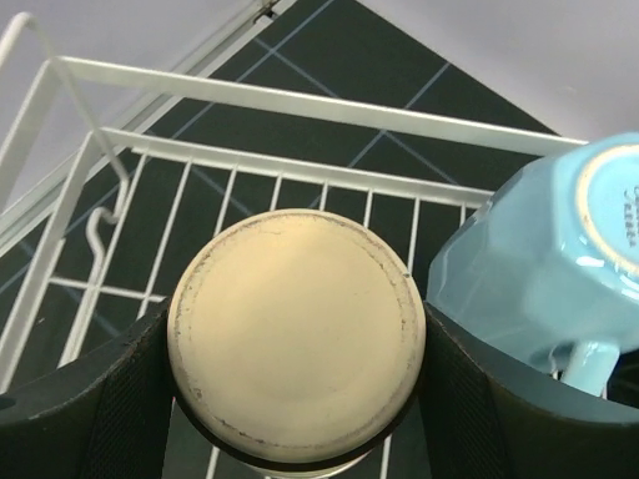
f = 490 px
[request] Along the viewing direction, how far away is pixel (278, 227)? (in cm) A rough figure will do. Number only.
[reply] 13
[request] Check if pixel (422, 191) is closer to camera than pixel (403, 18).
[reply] Yep.
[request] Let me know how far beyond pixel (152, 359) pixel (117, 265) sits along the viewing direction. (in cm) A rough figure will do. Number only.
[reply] 18
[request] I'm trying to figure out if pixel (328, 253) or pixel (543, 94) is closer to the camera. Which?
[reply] pixel (328, 253)
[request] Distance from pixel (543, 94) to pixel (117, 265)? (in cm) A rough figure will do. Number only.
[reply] 31
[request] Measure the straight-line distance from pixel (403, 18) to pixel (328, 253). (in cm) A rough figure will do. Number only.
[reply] 31
